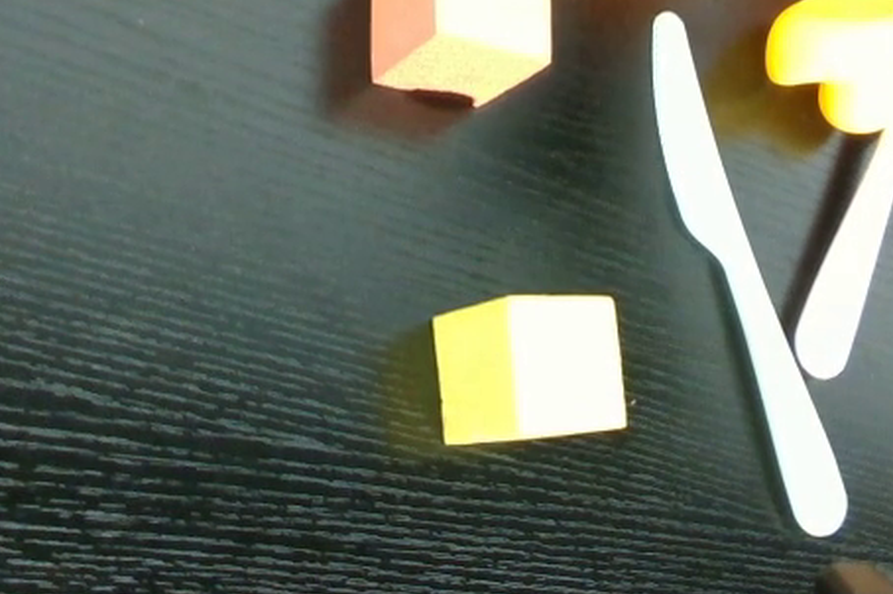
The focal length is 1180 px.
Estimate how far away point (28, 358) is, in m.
0.281
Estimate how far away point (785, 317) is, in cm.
42.4
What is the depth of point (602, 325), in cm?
32.6
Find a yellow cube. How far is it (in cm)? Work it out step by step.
Location: (530, 366)
Endpoints: (439, 375), (619, 357)
Span in the image = sqrt((619 - 439)^2 + (375 - 357)^2) = 181 px
Real span: about 5.1 cm
Depth = focal length * real span / span in the image = 1180 * 5.1 / 181 = 33.2 cm
